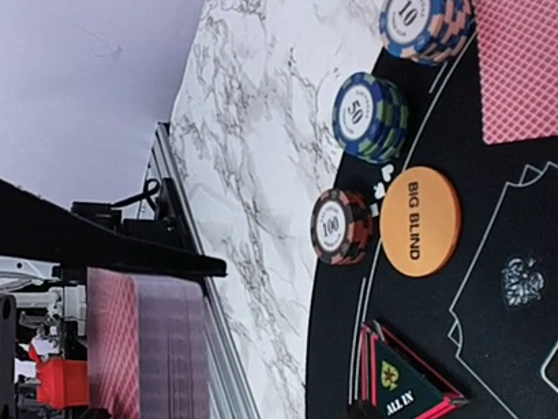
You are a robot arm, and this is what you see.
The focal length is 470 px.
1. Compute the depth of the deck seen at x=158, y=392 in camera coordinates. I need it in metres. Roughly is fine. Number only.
0.08
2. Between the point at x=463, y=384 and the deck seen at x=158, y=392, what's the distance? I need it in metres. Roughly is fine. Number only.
0.15
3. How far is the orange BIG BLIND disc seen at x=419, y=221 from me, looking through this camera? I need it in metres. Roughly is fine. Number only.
0.20
